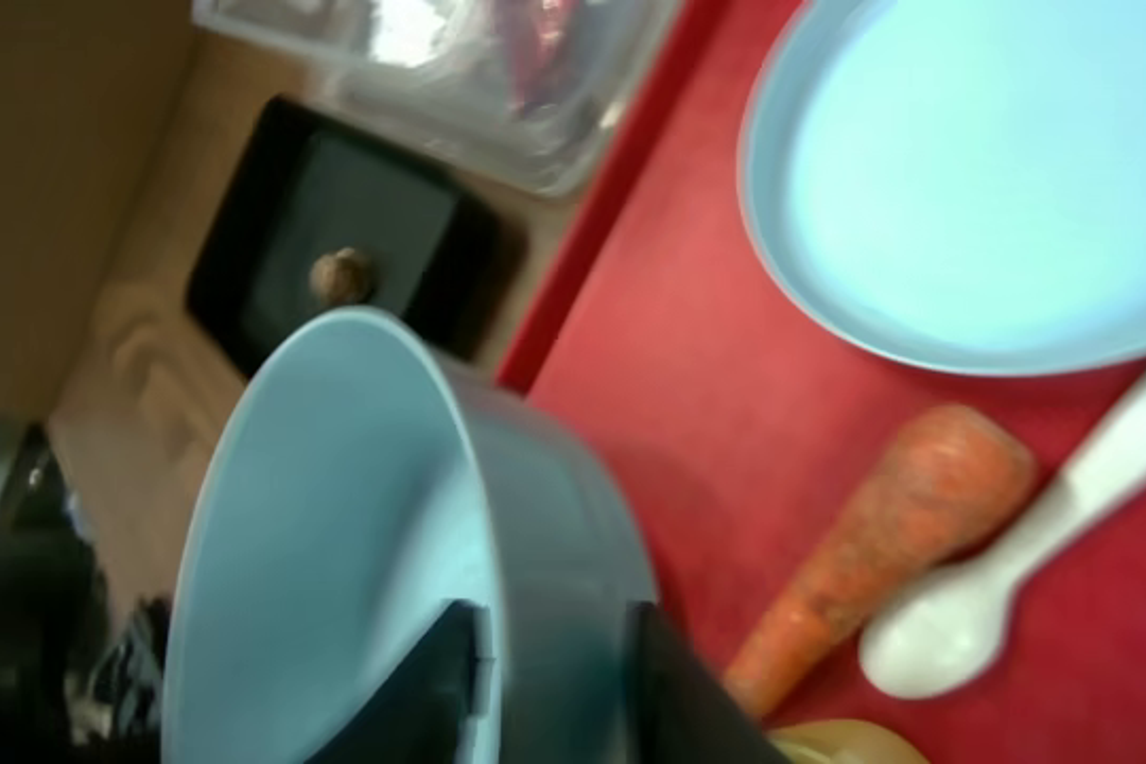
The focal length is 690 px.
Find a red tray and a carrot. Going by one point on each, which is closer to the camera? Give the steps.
Red tray: pixel (735, 410), depth ≈ 28.6 cm
Carrot: pixel (943, 491), depth ≈ 20.1 cm
Comparison: 20.1 < 28.6
Closer: carrot
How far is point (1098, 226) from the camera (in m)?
0.22
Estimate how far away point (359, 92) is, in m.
0.51
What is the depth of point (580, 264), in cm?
34.6
